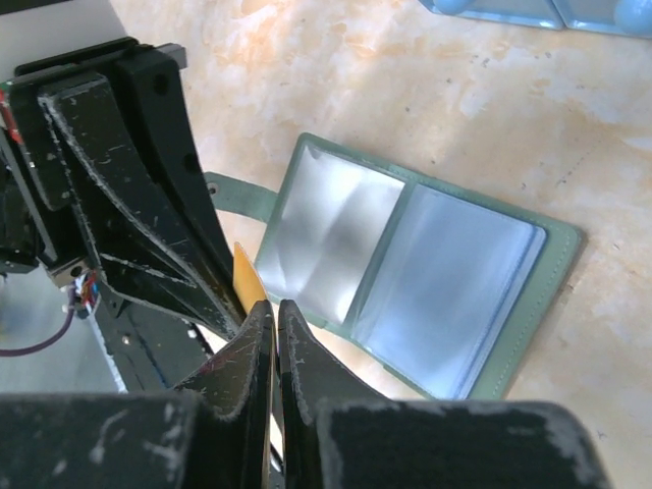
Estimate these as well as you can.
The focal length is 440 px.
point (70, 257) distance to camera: 8 inches.
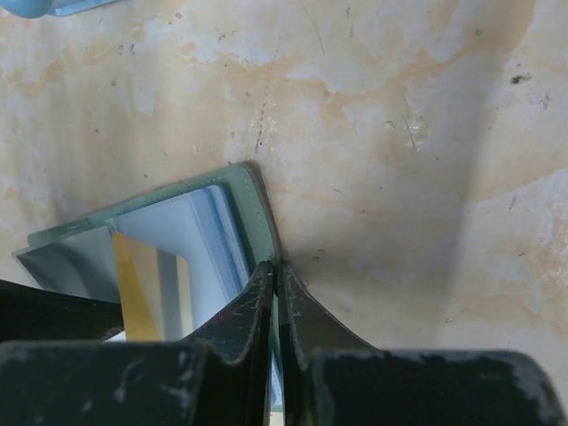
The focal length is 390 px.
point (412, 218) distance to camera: 5 inches.
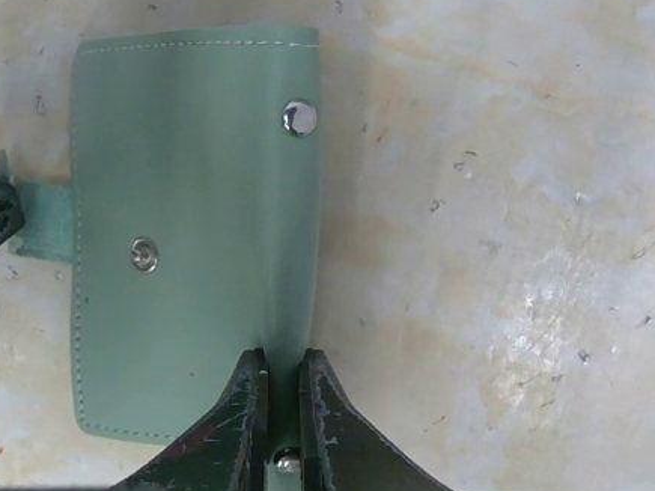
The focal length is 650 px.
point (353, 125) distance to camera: 7 inches.
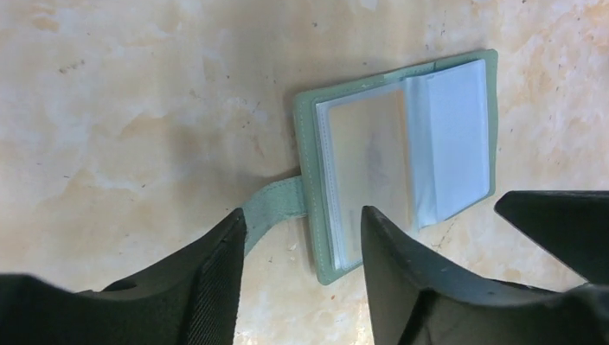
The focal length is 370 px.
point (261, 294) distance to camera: 8 inches.
